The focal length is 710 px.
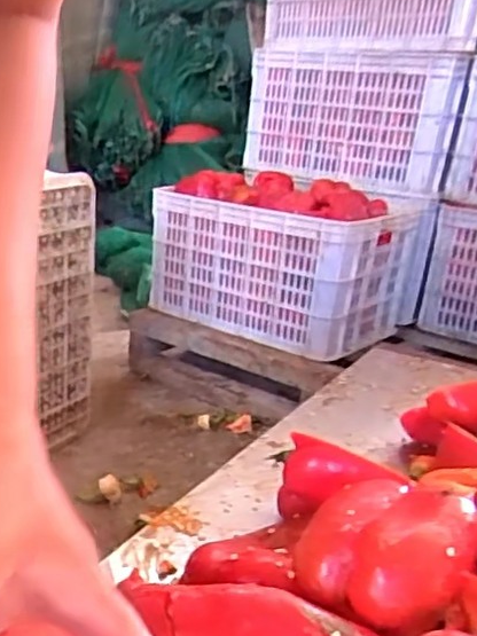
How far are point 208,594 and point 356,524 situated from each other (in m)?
0.109

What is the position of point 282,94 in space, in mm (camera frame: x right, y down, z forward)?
(100, -568, 1997)

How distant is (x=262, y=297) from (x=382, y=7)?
743mm

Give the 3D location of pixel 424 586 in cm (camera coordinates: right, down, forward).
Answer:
(9.6, 14.1, 36.9)

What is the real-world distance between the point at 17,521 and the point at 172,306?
4.962ft

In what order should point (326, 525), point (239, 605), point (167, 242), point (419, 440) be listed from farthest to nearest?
point (167, 242) > point (419, 440) > point (326, 525) > point (239, 605)

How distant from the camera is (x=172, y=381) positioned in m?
1.775

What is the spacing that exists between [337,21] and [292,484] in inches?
64.08

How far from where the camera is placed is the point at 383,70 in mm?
1852

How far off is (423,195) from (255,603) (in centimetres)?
157.9

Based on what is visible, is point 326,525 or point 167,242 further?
point 167,242

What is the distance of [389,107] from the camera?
183.8 cm

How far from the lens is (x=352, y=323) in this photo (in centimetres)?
160.9

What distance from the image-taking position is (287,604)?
33.1cm

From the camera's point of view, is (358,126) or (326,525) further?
(358,126)

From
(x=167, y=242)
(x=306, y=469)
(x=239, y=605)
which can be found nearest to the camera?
(x=239, y=605)

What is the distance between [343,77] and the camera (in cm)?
190.2

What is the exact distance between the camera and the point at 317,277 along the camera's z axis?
1525 mm

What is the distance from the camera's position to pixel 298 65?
6.457ft

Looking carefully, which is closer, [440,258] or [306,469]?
[306,469]

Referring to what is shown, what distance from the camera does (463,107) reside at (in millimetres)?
1725

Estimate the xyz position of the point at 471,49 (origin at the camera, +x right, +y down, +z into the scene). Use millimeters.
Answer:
(480, -553, 1705)

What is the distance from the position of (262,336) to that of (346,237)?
27.8cm
